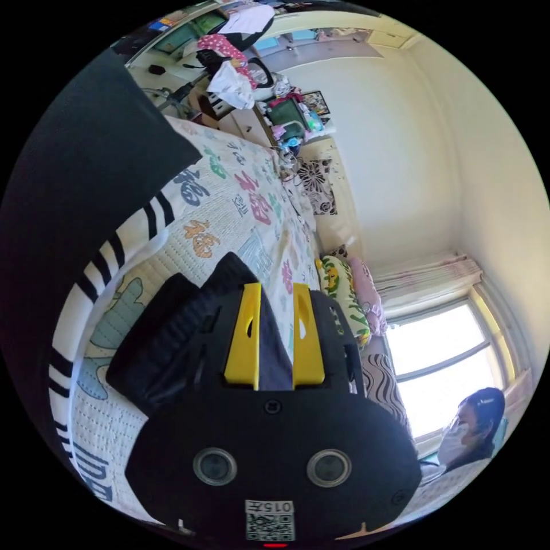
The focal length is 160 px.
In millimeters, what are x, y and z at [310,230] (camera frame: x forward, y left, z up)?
(1286, -269, 418)

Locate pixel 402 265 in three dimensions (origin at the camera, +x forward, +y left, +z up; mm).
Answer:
(1774, -1660, 206)

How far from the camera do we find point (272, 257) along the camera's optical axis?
465mm

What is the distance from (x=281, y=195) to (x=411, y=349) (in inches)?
73.50

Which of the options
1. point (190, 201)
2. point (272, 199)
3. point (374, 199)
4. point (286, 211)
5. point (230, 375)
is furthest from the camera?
point (374, 199)

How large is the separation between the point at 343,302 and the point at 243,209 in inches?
41.54

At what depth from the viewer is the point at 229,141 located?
39.3cm

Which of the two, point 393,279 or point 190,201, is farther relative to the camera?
point 393,279

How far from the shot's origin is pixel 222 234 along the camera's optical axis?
0.889ft

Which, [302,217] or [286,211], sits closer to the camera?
[286,211]

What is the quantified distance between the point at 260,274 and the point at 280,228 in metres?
0.304

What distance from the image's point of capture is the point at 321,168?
1203 millimetres

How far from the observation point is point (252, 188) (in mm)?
460

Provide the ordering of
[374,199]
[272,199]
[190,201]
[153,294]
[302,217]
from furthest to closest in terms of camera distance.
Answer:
[374,199]
[302,217]
[272,199]
[190,201]
[153,294]

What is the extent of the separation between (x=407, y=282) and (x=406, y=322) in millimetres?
476

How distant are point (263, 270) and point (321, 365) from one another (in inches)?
13.29

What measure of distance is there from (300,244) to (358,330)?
0.732m

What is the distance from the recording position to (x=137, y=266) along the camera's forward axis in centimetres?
12.9

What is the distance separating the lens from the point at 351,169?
4.299 ft

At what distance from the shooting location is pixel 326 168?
1.219 meters

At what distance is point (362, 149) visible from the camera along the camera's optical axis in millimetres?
1152

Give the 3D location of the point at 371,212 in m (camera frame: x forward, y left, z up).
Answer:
(1.549, -1.054, 0.777)

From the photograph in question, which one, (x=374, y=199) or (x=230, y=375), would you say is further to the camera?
(x=374, y=199)
